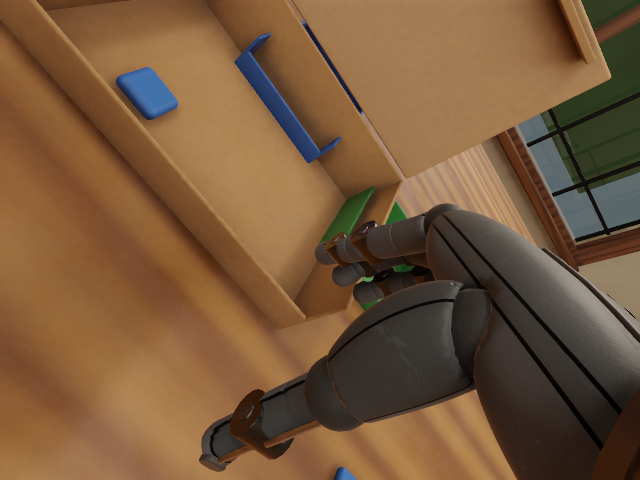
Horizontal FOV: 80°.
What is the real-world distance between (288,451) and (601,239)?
7.352 feet

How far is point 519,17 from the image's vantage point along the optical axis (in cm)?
23.7

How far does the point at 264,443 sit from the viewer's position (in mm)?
103

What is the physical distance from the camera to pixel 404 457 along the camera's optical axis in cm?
29.7

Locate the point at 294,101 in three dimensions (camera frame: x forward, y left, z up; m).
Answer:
(0.320, 0.022, 0.117)

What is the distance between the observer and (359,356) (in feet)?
0.276

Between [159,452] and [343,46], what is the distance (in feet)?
0.923

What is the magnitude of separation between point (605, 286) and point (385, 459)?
2367 mm

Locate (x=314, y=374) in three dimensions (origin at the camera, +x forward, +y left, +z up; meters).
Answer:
(0.096, 0.001, -0.034)

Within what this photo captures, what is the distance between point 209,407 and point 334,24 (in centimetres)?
26.7

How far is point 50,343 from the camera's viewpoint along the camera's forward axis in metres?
0.154

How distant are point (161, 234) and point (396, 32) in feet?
0.686

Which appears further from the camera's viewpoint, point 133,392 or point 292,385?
point 133,392

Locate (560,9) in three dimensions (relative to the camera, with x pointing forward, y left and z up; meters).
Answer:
(0.228, -0.145, 0.139)

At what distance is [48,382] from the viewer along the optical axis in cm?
14.9

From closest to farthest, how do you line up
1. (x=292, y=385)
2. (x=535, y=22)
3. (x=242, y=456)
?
(x=292, y=385), (x=242, y=456), (x=535, y=22)

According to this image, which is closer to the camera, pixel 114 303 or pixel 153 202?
pixel 114 303

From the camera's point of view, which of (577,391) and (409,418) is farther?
(409,418)

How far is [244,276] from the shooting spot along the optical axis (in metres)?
0.225

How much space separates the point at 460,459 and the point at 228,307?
28.6cm

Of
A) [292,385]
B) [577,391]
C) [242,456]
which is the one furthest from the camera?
[242,456]

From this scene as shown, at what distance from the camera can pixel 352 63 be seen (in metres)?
0.288

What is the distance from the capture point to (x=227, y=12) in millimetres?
297
